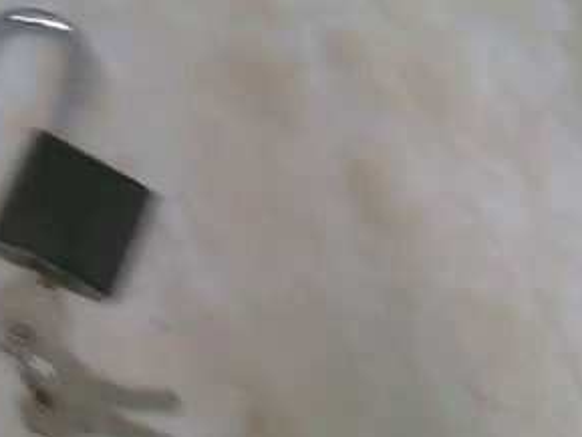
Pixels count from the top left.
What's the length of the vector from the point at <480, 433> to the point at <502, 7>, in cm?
14.5

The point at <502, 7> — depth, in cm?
28.5

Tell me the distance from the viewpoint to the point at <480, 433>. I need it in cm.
23.8

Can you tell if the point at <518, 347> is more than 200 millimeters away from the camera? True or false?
true

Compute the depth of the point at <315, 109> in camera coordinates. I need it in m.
0.232

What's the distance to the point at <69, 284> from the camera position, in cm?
17.8

